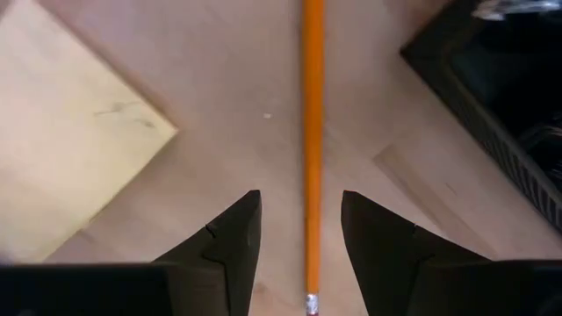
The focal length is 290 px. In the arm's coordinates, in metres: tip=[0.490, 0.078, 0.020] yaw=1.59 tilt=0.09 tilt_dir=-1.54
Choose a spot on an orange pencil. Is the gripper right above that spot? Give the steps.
Orange pencil: pixel (312, 150)
Going straight down, the gripper lands at: (307, 176)
Offset right in the image ~ 0.002 m
Offset up in the image ~ 0.013 m
Image right, in the arm's axes = (cos(yaw), sin(yaw)) = (cos(1.59), sin(1.59)) = (-0.019, 1.000)
Image up, in the arm's axes = (-sin(yaw), cos(yaw)) = (-1.000, -0.019)
Move = offset right * image right + offset up * image up = 0.002 * (-0.019, 1.000) + 0.013 * (-1.000, -0.019) = (-0.013, 0.002) m
Target = tip + move = (0.490, 0.078) + (-0.013, 0.002) = (0.477, 0.080) m
Length of the move = sqrt((-0.013)**2 + 0.002**2) = 0.013 m
Lined up (within 0.02 m)? 0.013 < 0.02, so yes
